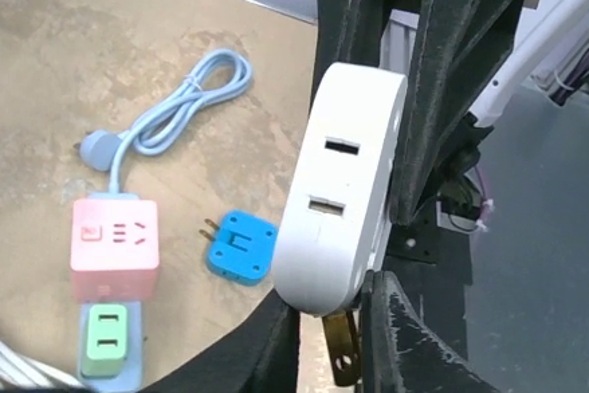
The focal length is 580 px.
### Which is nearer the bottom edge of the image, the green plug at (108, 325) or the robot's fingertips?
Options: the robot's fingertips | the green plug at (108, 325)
the green plug at (108, 325)

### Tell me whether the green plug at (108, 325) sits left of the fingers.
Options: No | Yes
Yes

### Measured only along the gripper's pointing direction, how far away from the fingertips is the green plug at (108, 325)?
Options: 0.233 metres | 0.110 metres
0.110 metres

